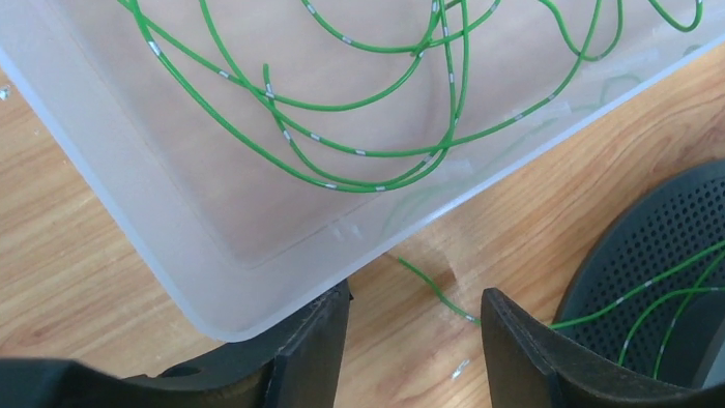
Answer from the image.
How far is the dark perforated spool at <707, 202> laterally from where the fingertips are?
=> From here, 13 centimeters right.
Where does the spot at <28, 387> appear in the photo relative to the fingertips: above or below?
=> In the photo, the spot at <28, 387> is below the fingertips.
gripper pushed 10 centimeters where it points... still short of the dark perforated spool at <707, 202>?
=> No
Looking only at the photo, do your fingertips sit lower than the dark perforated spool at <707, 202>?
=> Yes.
